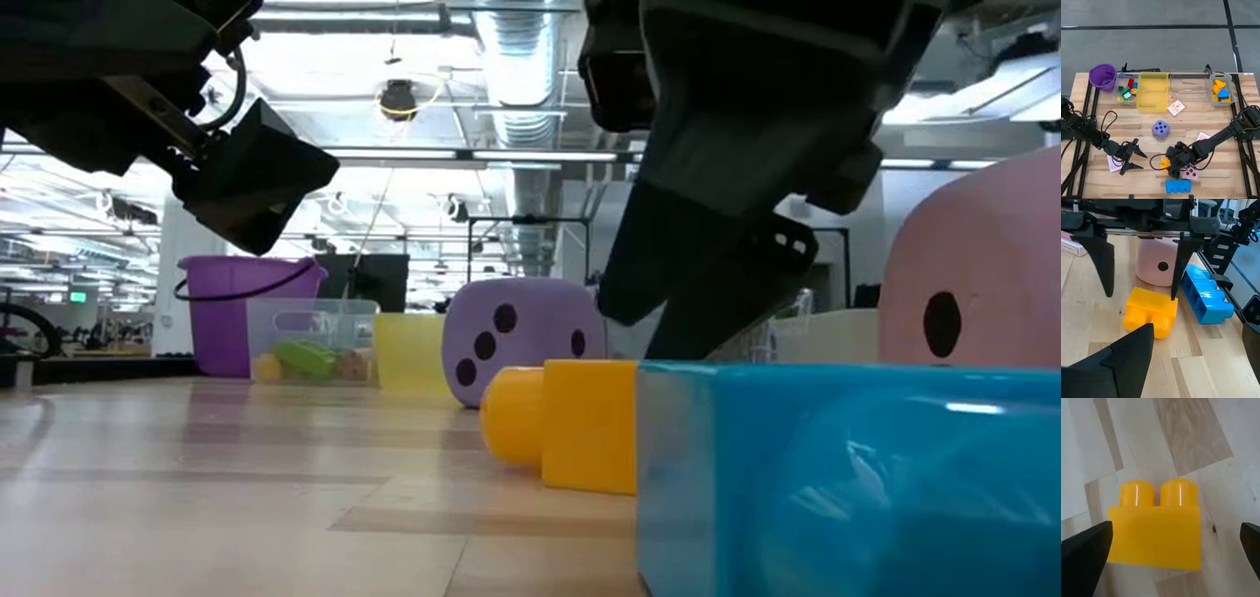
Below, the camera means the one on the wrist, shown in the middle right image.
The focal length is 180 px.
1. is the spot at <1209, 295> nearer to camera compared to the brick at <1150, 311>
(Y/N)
N
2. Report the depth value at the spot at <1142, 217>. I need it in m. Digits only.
0.189
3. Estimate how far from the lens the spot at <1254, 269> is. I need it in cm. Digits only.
268.6
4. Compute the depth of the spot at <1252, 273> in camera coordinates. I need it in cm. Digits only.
252.7
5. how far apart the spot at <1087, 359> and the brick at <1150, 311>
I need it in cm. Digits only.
16.3
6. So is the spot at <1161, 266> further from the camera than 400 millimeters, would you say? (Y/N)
N
